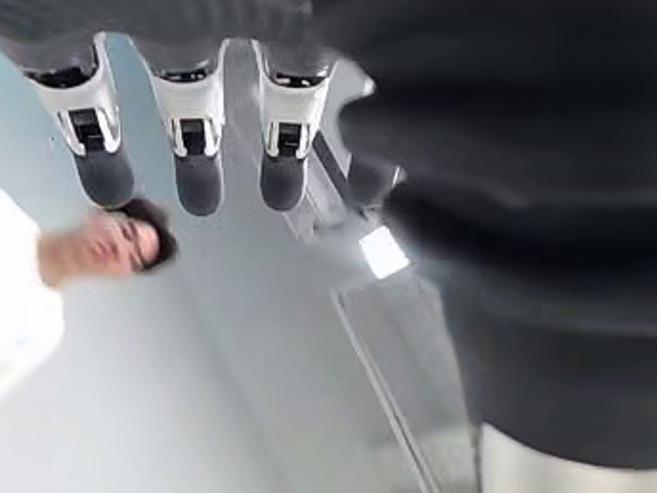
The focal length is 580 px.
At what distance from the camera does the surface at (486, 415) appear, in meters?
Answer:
I'd estimate 0.079 m.
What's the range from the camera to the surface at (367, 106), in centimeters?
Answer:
Roughly 6.7 cm from the viewpoint.
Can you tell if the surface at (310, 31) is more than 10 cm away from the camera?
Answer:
No.
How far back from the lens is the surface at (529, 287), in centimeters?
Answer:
Depth: 6.5 cm.
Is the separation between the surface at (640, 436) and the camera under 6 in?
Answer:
Yes.
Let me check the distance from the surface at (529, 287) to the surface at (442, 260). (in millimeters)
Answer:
Roughly 11 mm.
